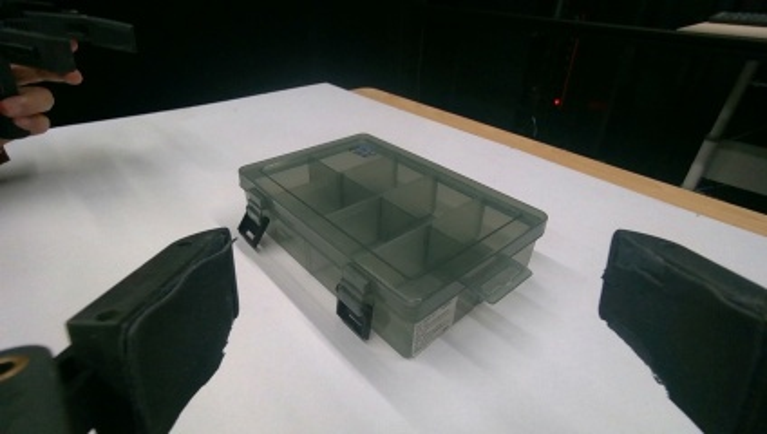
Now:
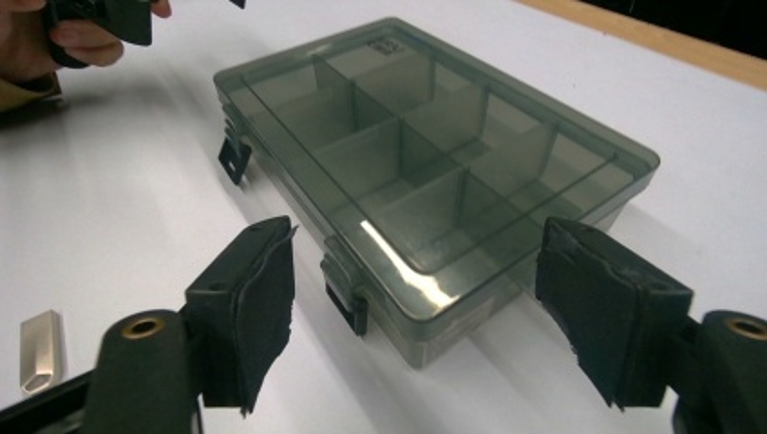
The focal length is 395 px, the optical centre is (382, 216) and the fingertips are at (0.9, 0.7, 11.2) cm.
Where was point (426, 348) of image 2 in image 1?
[415, 334]
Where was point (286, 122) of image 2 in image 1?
[301, 197]
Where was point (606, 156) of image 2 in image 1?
[514, 216]
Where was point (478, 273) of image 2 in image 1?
[447, 276]
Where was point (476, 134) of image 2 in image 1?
[430, 211]
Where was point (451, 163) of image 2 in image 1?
[419, 222]
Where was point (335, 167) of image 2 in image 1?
[343, 224]
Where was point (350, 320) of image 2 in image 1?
[358, 328]
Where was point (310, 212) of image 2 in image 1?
[328, 253]
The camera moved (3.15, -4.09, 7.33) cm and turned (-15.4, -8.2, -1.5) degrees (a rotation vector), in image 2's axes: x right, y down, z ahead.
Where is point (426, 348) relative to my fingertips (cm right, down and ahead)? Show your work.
In image 1: (415, 334)
Lens distortion: small
With the camera's turn undone = (415, 334) rotated by (15.4, 8.2, 1.5) degrees = (469, 227)
Disparity in y = 227 − 348 = -121 px
Pixels from centre = 227 − 216 = 11 px
Depth = (focal length × move down − pixels from centre × move ahead) ÷ disparity = (395 × (-4.09) − 11 × 7.33) ÷ (-121) = (-1615.55 − 80.63) ÷ (-121) = -1696.18 ÷ (-121) = 14.0 cm
Right of the camera = (x − centre x) × depth ÷ focal length = (426 − 382) × 14.0 ÷ 395 = 1.6 cm
Down from the camera = (y − centre y) × depth ÷ focal length = (348 − 216) × 14.0 ÷ 395 = 4.7 cm
Offset = (right, down, depth) − fingertips = (1.6, 4.7, 14.0) − (0.9, 0.7, 11.2) = (0.7, 4.0, 2.8) cm
Would closing now pinch that exact spot? no
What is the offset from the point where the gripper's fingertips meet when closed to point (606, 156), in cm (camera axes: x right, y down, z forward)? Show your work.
In image 1: (514, 216)
Lens distortion: small
With the camera's turn undone = (514, 216) rotated by (15.4, 8.2, 1.5) degrees = (589, 108)
Disparity in y = 108 − 156 = -48 px
Pixels from centre = 108 − 216 = -108 px
Depth = (focal length × move down − pixels from centre × move ahead) ÷ disparity = (395 × (-4.09) − (-108) × 7.33) ÷ (-48) = (-1615.55 − (-791.64)) ÷ (-48) = -823.91 ÷ (-48) = 17.2 cm
Right of the camera ≈ 9.9 cm
Down from the camera ≈ -2.7 cm
Offset = (right, down, depth) − fingertips = (9.9, -2.7, 17.2) − (0.9, 0.7, 11.2) = (9.0, -3.4, 6.0) cm
Would closing now pinch that exact spot? no
